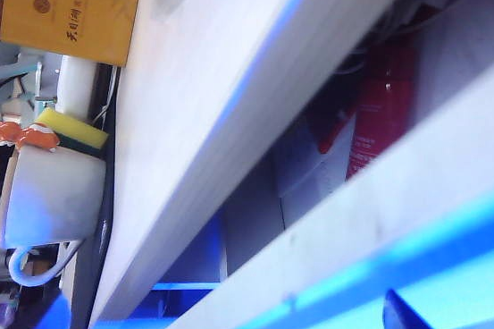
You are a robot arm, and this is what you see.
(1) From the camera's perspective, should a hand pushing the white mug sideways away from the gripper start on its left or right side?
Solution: right
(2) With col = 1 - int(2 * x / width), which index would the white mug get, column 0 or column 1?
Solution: column 1
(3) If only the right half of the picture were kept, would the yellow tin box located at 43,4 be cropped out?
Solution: yes
